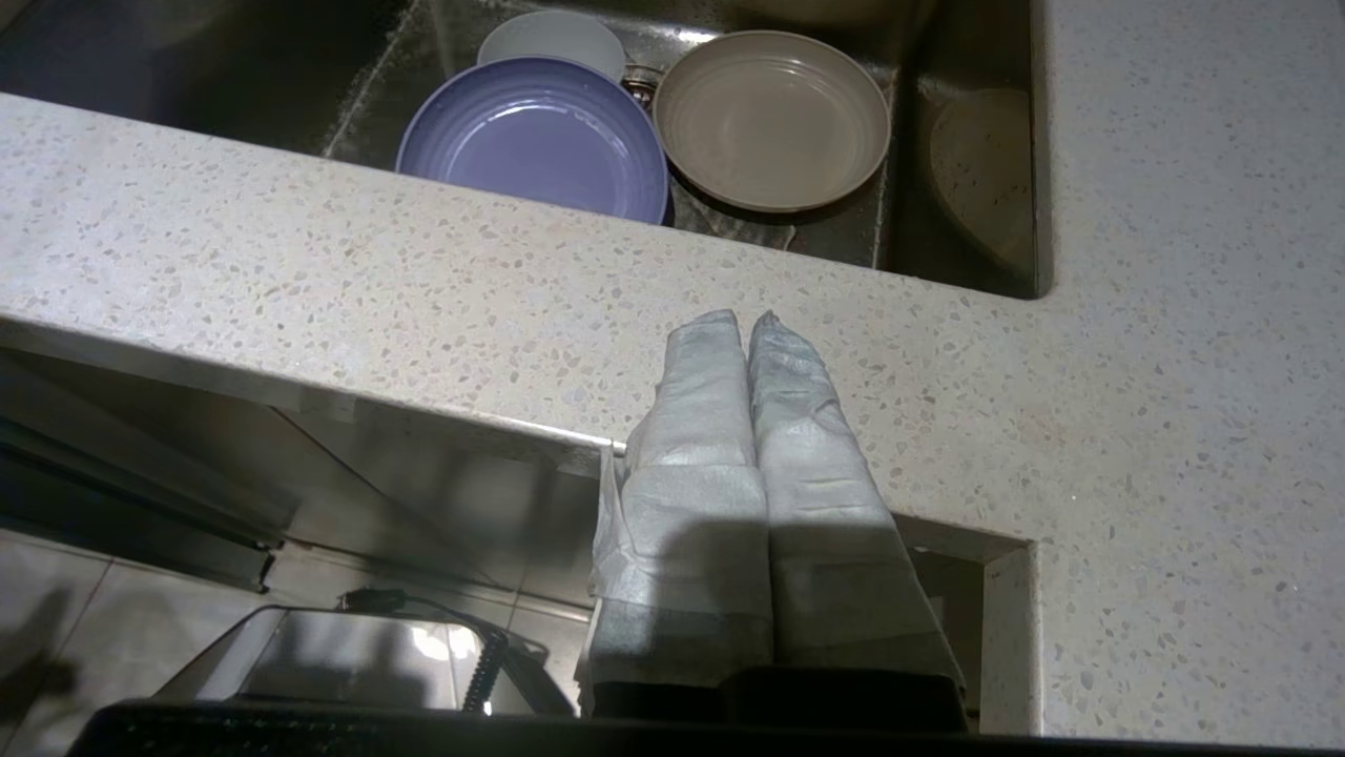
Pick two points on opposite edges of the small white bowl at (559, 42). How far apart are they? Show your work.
True size ≈ 11.8 cm
Edge pixels: (491, 33), (623, 51)
Size in pixels = √((623 − 491)² + (51 − 33)²) = 133 px
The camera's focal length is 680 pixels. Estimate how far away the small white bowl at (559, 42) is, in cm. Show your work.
Distance = focal length × true size ÷ size in pixels = 680 × 11.8 ÷ 133 = 60.3 cm
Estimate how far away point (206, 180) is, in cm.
27.9
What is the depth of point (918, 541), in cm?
24.6
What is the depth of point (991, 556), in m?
0.243
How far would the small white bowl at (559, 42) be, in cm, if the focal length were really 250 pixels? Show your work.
Distance = focal length × true size ÷ size in pixels = 250 × 11.8 ÷ 133 = 22.2 cm
